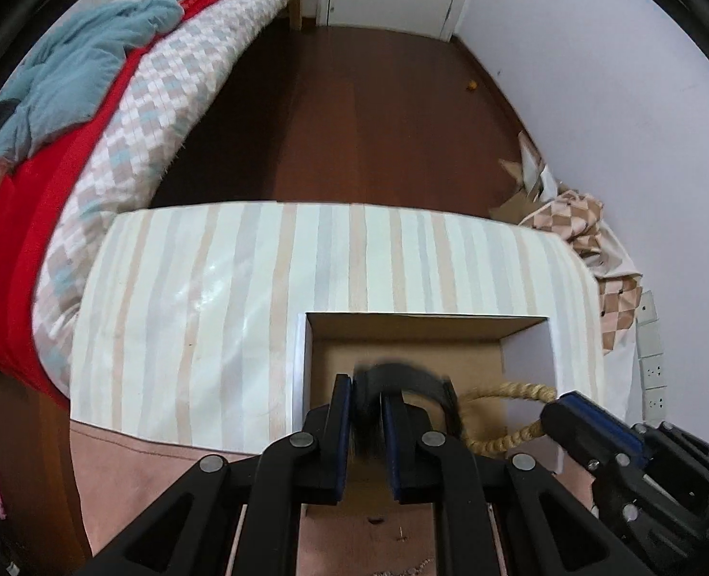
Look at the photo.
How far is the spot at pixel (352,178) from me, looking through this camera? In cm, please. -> approximately 85.4 cm
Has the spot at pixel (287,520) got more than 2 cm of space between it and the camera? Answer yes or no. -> yes
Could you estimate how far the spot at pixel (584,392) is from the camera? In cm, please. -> approximately 22.9 cm
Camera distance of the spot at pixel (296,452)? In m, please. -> approximately 0.071 m
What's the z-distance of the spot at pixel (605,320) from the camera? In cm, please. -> approximately 51.3 cm
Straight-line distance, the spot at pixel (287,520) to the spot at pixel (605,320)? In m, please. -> approximately 0.774 m
